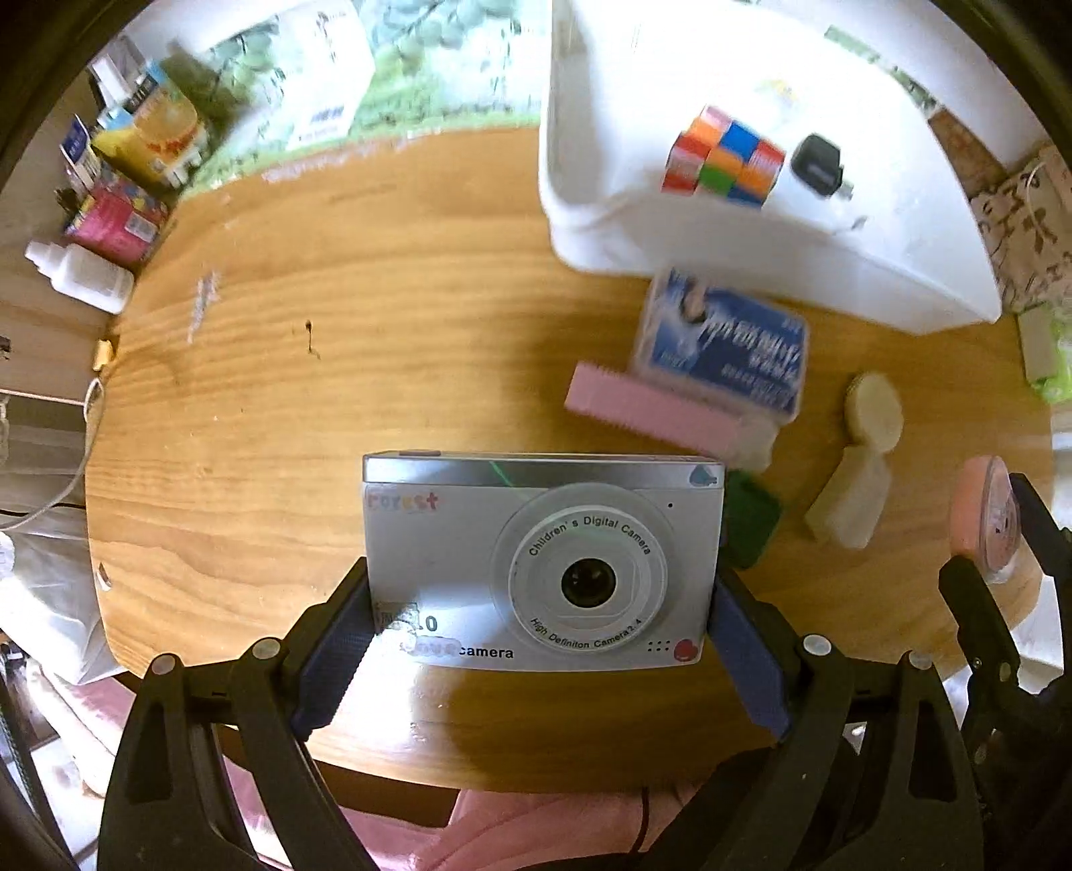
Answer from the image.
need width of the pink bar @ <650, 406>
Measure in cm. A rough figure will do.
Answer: Somewhere near 2 centimetres.
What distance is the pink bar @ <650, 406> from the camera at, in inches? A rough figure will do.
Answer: Somewhere near 7 inches.
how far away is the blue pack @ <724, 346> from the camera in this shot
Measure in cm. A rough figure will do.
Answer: I'd estimate 17 centimetres.
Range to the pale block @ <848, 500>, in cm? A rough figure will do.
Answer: I'd say 18 centimetres.
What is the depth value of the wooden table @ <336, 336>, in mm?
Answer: 209 millimetres, roughly.
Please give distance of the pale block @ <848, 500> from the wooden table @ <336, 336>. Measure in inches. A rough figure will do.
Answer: Best guess: 12 inches.
